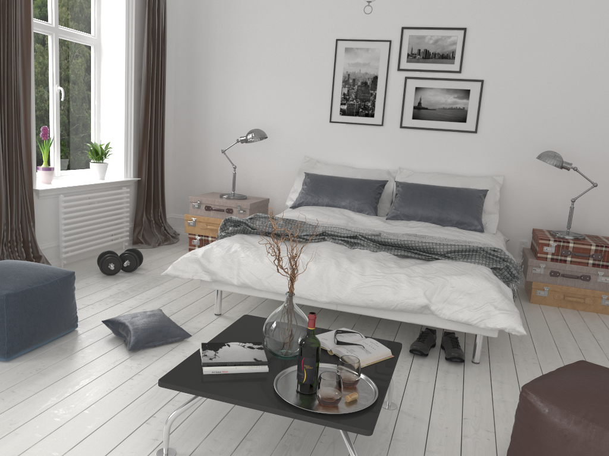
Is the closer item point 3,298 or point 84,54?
point 3,298

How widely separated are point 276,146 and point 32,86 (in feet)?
7.79

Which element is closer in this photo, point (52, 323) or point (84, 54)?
point (52, 323)

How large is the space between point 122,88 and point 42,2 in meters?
0.96

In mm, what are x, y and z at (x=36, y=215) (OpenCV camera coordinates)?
(-2112, -96, 4157)

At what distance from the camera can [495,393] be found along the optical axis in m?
2.74

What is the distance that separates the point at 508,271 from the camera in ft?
10.5

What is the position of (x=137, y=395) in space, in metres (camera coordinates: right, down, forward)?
(-0.78, 0.78, 2.46)

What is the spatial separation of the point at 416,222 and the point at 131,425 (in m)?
2.99

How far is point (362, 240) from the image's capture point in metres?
3.52

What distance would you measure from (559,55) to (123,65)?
3.99 m

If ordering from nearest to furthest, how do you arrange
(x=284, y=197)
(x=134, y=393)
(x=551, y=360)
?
(x=134, y=393) → (x=551, y=360) → (x=284, y=197)

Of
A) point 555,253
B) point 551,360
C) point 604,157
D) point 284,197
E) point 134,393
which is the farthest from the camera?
point 284,197

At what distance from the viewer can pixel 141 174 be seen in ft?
17.4

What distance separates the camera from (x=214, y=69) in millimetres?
5637

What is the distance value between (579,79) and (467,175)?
124cm

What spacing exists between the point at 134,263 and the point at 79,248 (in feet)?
2.16

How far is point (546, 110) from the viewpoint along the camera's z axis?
4.75m

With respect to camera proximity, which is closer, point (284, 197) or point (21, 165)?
point (21, 165)

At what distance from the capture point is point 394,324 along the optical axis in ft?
11.9

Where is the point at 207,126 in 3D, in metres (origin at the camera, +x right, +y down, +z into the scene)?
(-1.06, -1.11, 5.77)

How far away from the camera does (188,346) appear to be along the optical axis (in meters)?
3.04

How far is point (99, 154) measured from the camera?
492 centimetres
